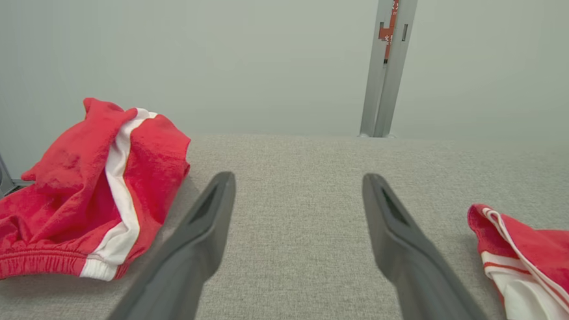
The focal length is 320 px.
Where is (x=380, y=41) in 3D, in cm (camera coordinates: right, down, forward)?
(20.8, -25.9, 69.1)

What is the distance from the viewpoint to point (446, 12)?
66.0 centimetres

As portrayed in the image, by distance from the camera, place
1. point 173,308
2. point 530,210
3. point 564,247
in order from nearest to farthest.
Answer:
point 173,308 → point 564,247 → point 530,210

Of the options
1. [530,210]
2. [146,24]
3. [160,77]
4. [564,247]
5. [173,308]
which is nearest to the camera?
[173,308]

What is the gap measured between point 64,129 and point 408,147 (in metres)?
0.80

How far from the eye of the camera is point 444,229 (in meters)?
0.29

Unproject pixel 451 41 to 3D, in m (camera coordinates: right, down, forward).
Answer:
(0.365, -0.260, 0.688)

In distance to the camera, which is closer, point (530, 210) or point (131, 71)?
point (530, 210)

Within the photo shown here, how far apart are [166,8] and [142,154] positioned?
51.7 cm

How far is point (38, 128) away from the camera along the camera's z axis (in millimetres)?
787

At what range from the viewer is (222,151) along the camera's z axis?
42.2cm

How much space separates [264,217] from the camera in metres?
0.30

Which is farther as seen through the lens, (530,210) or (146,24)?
(146,24)

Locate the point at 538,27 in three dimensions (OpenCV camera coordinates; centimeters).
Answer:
(55.3, -28.9, 66.9)

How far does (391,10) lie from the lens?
0.66 meters

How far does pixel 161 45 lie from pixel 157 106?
14.3cm

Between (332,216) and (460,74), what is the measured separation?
605 millimetres

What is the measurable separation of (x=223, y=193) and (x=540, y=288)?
227mm

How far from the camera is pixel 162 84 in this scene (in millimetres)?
736

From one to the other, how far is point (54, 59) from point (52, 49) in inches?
0.93

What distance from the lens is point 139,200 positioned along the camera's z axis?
25.6 centimetres

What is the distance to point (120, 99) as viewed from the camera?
0.75 meters

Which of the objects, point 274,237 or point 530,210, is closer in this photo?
point 274,237
